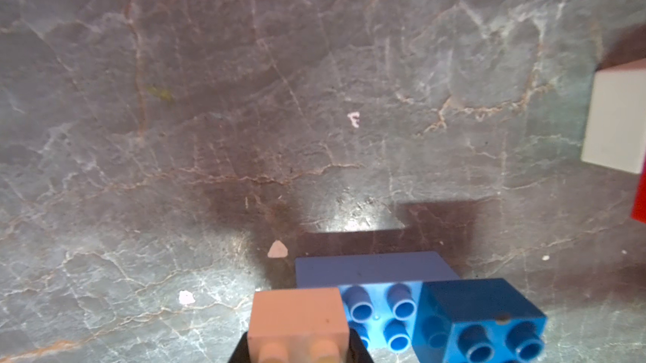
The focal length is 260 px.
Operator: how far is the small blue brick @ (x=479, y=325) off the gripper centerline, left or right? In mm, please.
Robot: Probably 57 mm to the right.
